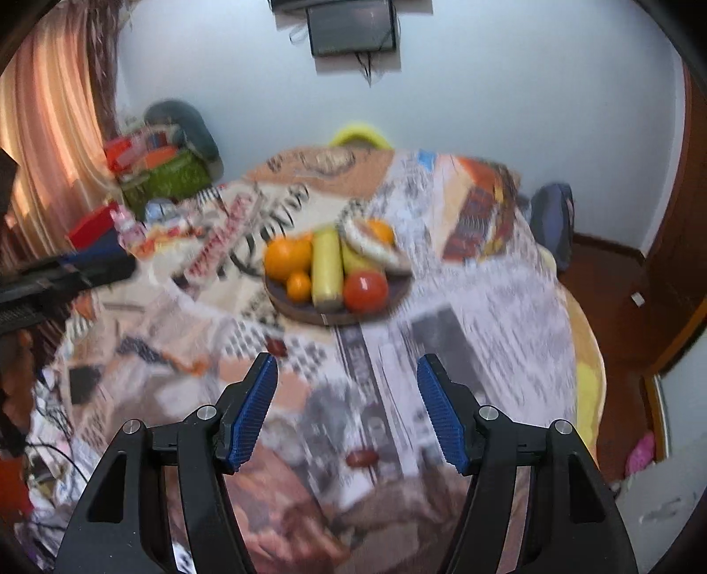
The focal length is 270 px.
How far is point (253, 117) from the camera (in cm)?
123.8
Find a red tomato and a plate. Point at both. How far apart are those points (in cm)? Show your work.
Red tomato: at (364, 288), depth ~ 28.0 cm
Plate: at (398, 285), depth ~ 33.1 cm
Offset in the image plane ~ 4.5 cm
Depth offset = 33.1 - 28.0 = 5.1 cm
Total distance = sqrt(offset in the image plane**2 + depth offset**2) = sqrt(4.5**2 + 5.1**2) = 6.8 cm
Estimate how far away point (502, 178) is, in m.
0.524
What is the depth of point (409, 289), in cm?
34.0
